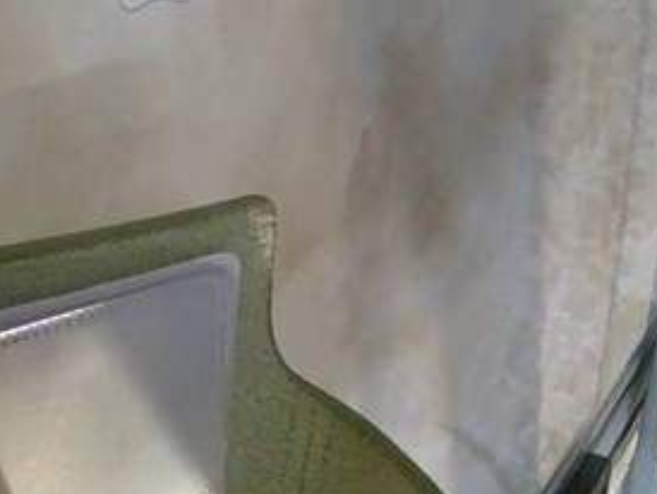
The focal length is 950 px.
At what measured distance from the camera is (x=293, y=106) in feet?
0.53

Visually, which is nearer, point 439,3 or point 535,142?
point 439,3

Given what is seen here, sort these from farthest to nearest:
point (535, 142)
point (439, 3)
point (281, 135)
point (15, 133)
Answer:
point (535, 142), point (439, 3), point (281, 135), point (15, 133)

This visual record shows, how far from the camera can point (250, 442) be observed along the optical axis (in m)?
0.13

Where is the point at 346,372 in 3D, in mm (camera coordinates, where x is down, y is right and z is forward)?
(26, 3, 200)

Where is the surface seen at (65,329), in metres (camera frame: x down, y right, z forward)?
(0.009, -0.028, 0.099)

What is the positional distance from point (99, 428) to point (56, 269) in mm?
22

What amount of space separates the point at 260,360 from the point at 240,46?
0.05m

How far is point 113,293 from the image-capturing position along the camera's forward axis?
10.3cm

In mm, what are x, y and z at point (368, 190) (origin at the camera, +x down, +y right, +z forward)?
(-11, 7, 192)

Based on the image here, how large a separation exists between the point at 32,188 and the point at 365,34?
86 mm

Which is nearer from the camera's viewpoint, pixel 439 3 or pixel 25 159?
pixel 25 159

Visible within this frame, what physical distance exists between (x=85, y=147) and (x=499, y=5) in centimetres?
14.5

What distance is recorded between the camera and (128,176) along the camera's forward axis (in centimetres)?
12.5

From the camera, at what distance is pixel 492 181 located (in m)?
0.26

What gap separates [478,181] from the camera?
0.809ft

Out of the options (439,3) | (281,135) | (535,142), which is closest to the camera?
(281,135)

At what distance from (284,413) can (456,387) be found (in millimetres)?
143

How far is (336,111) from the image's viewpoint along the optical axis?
0.17 m

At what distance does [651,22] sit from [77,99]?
31.3cm

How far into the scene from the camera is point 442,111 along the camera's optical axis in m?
0.22

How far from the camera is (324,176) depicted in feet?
0.57
